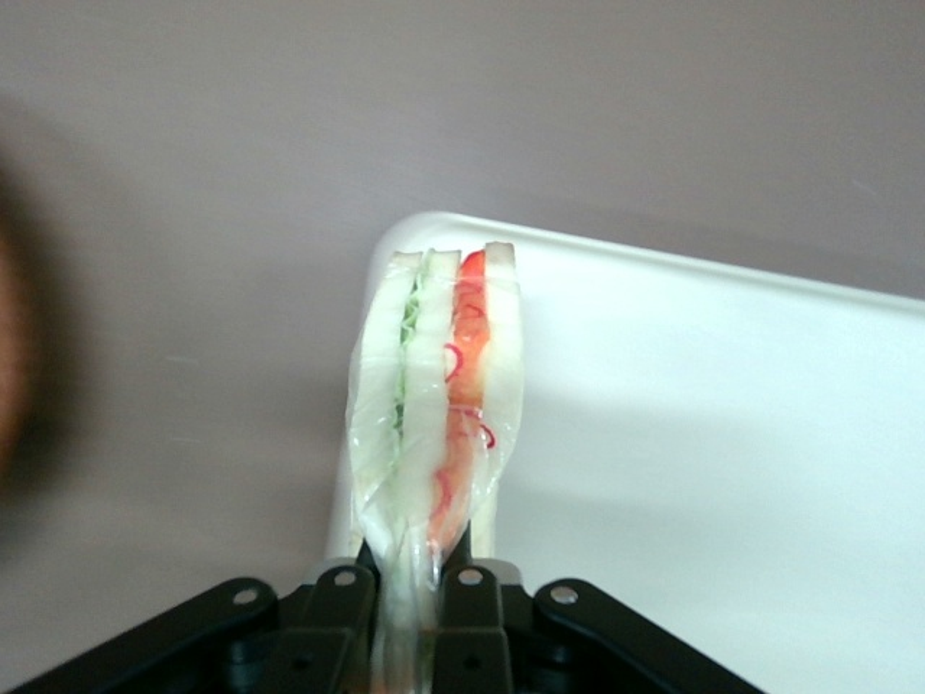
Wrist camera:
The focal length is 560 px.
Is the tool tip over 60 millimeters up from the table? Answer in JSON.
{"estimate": true}
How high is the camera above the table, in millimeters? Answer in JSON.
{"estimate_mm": 297}
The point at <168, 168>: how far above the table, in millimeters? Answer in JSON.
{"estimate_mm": 0}
